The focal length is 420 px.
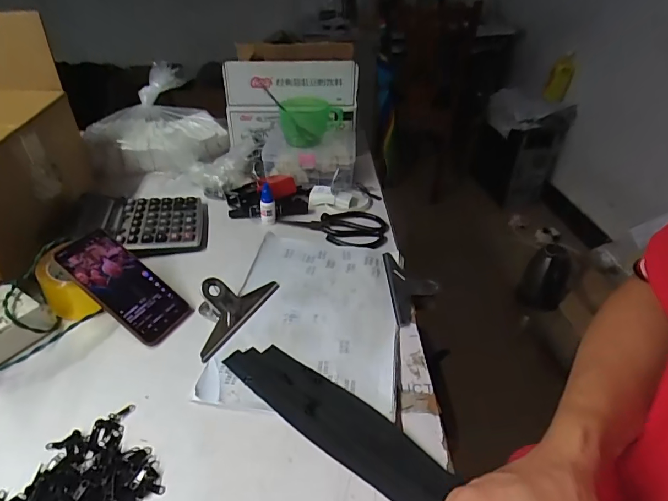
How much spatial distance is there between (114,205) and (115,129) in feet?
0.834

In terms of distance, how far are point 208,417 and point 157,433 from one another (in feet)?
0.165

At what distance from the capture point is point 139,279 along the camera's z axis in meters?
0.535

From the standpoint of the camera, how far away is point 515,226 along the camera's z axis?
2.167 m

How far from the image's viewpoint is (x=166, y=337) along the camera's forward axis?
509mm

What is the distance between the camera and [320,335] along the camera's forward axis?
0.517m

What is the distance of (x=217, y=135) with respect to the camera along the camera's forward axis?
36.22 inches

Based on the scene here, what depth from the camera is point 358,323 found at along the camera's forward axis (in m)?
0.535

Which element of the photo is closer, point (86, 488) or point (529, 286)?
point (86, 488)

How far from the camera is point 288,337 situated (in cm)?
51.2

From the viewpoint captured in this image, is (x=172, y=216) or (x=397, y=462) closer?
(x=397, y=462)

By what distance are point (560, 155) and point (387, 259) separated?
187.5cm

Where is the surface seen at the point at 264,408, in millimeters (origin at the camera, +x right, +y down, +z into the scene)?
(-73, 163, 434)

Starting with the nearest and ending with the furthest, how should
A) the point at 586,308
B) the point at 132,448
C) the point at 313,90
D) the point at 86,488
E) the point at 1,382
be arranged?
1. the point at 86,488
2. the point at 132,448
3. the point at 1,382
4. the point at 313,90
5. the point at 586,308

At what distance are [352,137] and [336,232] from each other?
27.6 centimetres

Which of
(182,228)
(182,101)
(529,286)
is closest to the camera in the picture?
(182,228)

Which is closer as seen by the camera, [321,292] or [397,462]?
[397,462]

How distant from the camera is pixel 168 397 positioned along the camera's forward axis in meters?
0.453

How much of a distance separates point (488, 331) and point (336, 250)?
6.005 feet

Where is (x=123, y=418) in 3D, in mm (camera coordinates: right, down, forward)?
(-216, 172, 425)

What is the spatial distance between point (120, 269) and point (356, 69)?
24.02 inches

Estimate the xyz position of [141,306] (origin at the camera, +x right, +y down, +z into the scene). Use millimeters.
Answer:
(-239, 69, 517)

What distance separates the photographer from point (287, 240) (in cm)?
66.5
